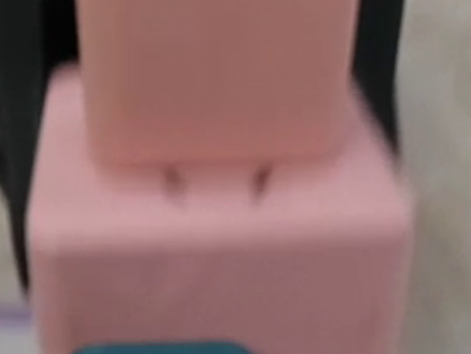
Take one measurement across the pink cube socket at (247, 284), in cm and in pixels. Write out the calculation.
Real size: about 5.7 cm
Edges: (31, 265), (405, 299)
Size in the image = sqrt((405 - 31)^2 + (299 - 265)^2) = 376 px
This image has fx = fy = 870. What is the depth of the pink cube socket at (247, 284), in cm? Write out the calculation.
Depth = focal length * real size / size in the image = 870 * 5.7 / 376 = 13.2 cm
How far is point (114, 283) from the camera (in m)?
0.126
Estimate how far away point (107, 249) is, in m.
0.124
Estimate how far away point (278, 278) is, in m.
0.127
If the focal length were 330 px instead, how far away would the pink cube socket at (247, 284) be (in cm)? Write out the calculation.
Depth = focal length * real size / size in the image = 330 * 5.7 / 376 = 5.0 cm
